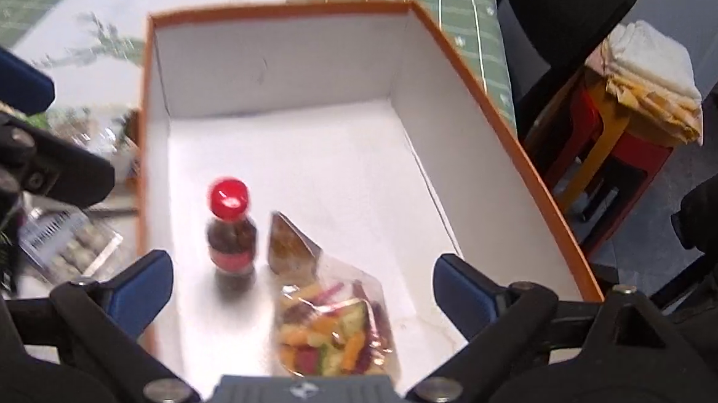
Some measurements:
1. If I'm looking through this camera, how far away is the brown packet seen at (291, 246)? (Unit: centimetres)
25.2 cm
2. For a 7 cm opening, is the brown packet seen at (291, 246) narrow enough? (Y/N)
Y
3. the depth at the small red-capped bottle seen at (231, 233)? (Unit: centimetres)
24.7 cm
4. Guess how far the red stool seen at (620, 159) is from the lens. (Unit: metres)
0.839 m
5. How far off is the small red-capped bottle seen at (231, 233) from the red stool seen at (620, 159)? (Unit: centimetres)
93.8 cm
